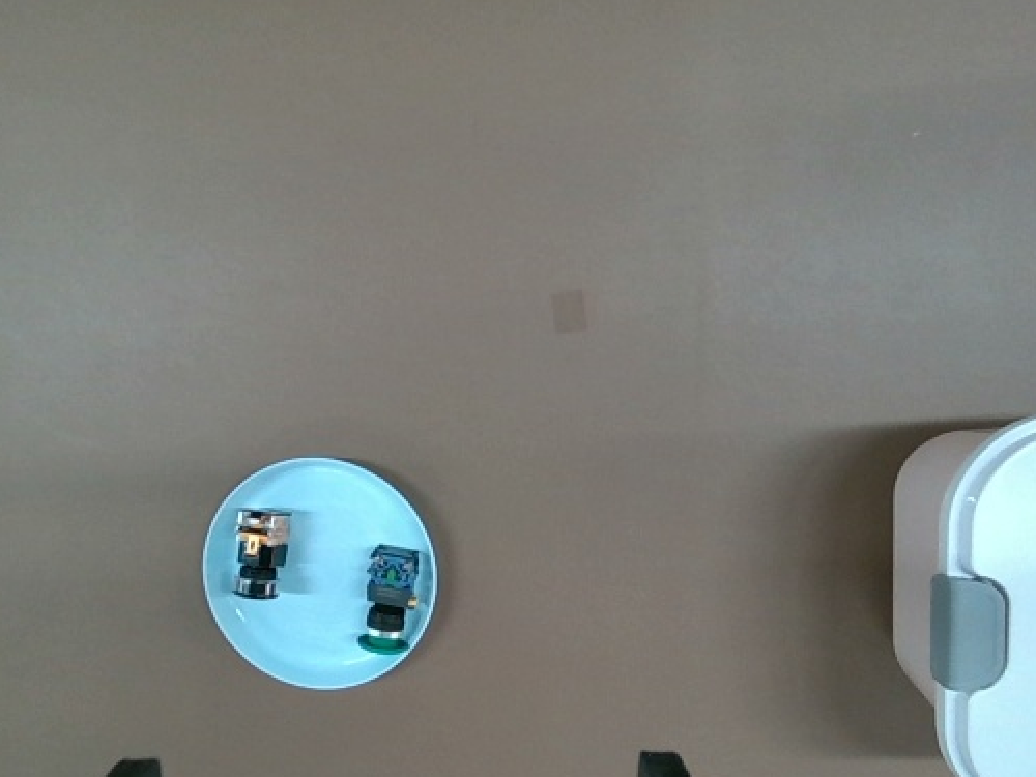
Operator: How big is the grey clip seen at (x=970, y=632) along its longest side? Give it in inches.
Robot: 2.6 inches
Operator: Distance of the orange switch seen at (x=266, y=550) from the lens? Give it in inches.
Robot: 23.7 inches
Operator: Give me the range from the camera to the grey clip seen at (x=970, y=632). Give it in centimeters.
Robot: 44.2 centimeters
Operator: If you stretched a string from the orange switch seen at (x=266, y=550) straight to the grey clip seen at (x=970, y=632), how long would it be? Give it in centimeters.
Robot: 45.8 centimeters
